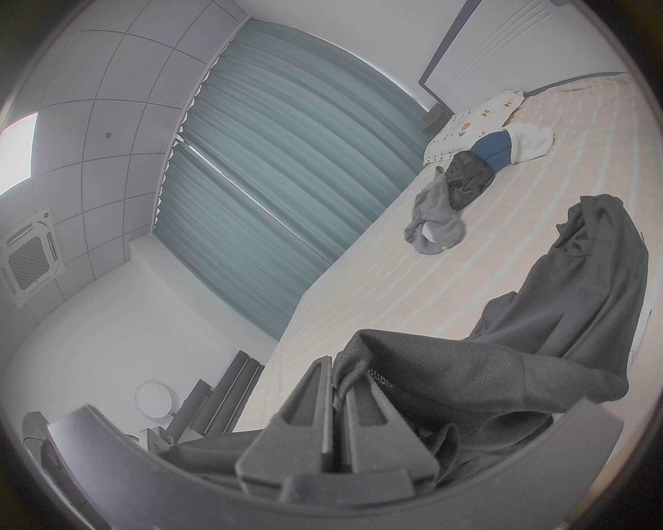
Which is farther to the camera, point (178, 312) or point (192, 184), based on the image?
point (178, 312)

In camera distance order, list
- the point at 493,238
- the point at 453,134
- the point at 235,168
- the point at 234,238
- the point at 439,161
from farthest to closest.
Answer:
the point at 234,238
the point at 235,168
the point at 439,161
the point at 453,134
the point at 493,238

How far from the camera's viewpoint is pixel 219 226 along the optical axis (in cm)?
192.1

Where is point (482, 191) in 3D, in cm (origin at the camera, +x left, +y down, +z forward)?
(-42.4, -20.6, 38.3)

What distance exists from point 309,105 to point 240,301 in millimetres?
2523

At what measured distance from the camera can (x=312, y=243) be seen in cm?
183.6

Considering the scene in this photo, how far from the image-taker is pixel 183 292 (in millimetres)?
2089

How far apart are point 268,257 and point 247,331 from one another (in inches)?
50.73

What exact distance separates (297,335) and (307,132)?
163.7 centimetres

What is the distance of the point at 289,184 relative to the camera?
160.6 cm

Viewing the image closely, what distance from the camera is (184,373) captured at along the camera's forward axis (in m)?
1.69

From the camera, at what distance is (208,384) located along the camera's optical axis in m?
1.58

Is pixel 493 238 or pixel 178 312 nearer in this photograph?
pixel 493 238

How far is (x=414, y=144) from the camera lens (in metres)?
1.29

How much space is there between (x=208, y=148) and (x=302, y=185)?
122.8cm

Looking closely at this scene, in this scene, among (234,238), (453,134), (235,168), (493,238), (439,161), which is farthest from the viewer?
(234,238)

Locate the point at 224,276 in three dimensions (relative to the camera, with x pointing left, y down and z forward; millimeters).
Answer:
(1475, 159, 2248)

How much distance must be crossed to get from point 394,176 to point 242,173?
1494 millimetres

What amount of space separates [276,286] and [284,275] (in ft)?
0.68

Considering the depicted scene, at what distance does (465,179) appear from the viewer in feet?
1.28

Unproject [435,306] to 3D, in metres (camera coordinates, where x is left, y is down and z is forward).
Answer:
(-0.203, 0.081, 0.314)

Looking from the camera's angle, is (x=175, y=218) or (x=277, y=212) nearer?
(x=277, y=212)

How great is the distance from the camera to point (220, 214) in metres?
1.85
